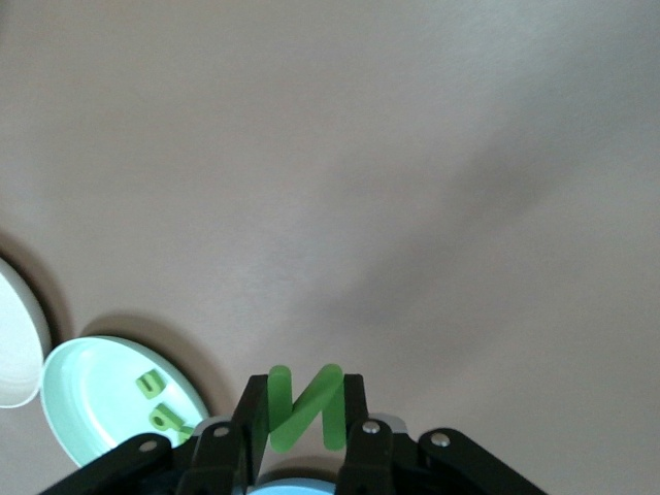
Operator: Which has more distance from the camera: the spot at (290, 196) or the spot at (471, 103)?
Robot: the spot at (290, 196)
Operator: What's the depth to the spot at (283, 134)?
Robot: about 27.3 centimetres
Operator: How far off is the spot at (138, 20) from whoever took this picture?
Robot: about 27.6 centimetres
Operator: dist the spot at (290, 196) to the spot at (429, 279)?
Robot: about 11.4 centimetres
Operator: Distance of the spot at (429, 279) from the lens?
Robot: about 27.7 centimetres
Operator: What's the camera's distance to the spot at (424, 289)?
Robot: about 28.1 centimetres
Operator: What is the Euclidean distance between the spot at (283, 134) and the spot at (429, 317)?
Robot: about 16.4 centimetres
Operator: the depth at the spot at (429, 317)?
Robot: about 28.6 centimetres
